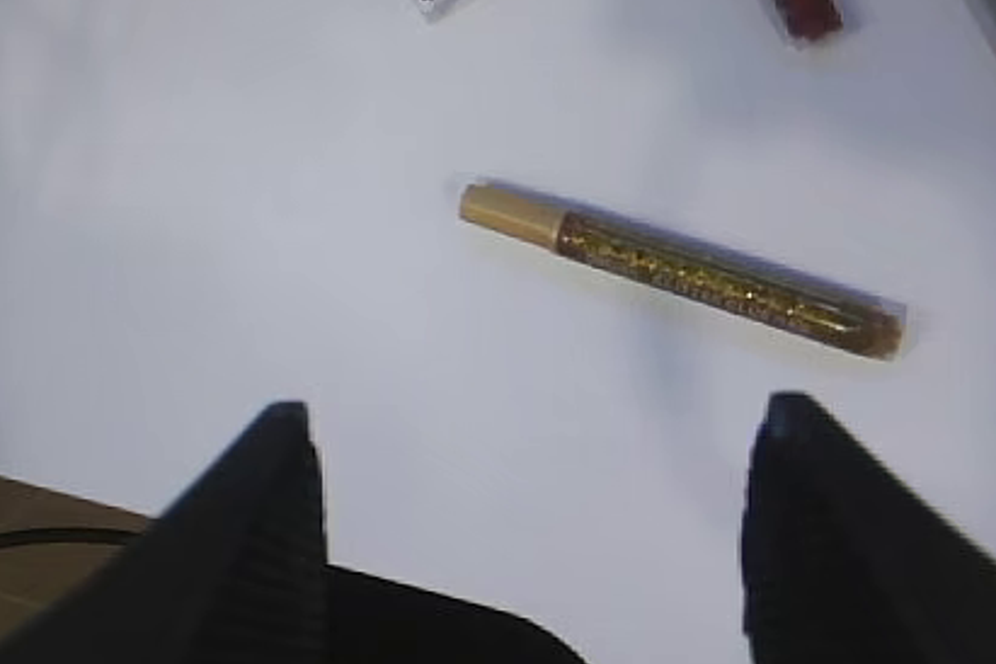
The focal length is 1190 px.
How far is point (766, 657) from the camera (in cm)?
11.1
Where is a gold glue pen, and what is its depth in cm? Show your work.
Location: (854, 323)
Opposite edges: (463, 197), (899, 337)
Apparent size = sqrt((899 - 463)^2 + (337 - 197)^2) = 458 px
Actual size: about 12.9 cm
Depth = focal length * actual size / apparent size = 1190 * 12.9 / 458 = 33.5 cm
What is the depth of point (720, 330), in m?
0.343
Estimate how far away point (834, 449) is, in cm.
10.3
